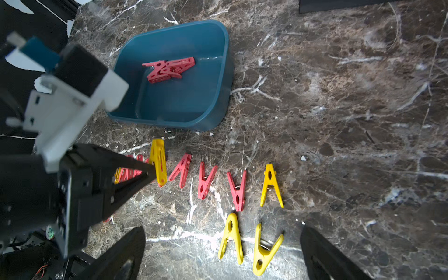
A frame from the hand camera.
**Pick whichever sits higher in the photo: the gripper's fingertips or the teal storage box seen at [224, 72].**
The teal storage box seen at [224, 72].

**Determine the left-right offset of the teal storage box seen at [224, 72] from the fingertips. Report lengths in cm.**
Right 0.2 cm.

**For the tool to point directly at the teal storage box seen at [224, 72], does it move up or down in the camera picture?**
Up.

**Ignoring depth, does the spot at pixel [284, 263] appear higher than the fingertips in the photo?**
No.

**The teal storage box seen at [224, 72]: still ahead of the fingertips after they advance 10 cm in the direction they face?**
Yes.

